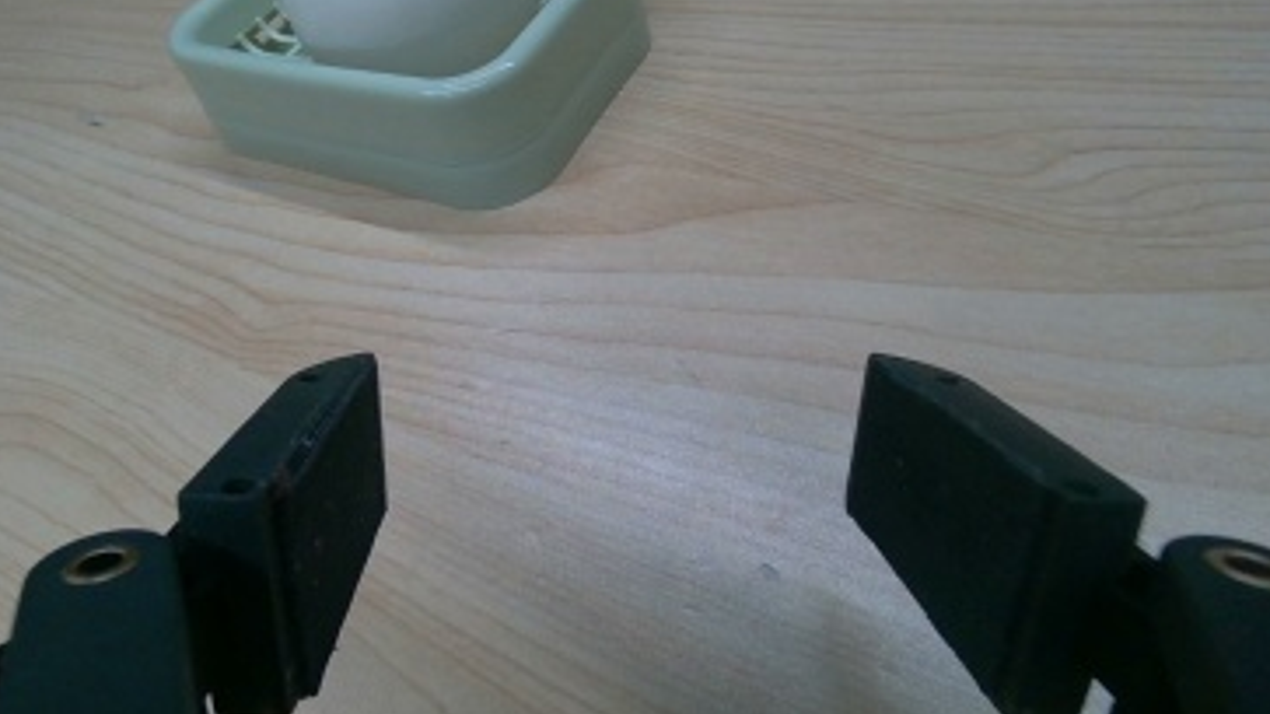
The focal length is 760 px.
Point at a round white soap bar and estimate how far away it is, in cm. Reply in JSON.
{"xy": [390, 15], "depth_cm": 17.4}
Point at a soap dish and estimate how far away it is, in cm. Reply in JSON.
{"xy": [460, 141], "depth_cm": 17.5}
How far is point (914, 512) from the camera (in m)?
0.086
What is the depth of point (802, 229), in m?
0.165
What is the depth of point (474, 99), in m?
0.168
